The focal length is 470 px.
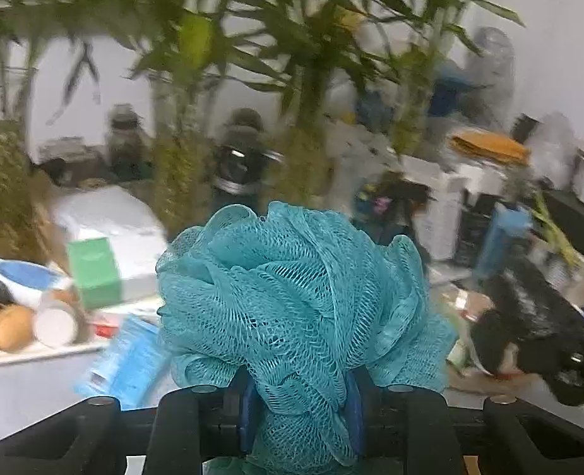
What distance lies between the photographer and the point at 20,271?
1.841 feet

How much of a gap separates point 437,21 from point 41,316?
0.81m

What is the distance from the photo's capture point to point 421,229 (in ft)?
2.79

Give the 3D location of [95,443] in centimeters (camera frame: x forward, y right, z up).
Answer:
(7.5, -3.6, -3.7)

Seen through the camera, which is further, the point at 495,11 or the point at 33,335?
the point at 495,11

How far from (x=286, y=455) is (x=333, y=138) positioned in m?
1.07

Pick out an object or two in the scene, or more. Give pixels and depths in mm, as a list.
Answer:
- teal loofah [301,306]: 127 mm

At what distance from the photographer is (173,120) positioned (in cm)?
61.5

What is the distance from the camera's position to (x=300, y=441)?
11.4cm

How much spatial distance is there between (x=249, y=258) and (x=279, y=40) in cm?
60.6

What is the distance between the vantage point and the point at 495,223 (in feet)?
2.58

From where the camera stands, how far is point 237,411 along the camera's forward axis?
100 millimetres

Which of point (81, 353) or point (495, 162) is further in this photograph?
point (495, 162)

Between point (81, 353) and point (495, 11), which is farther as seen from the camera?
point (495, 11)

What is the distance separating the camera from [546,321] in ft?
0.74

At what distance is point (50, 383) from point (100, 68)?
0.82m

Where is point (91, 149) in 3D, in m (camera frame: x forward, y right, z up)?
(1.033, -0.478, 0.213)

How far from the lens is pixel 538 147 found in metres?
0.98
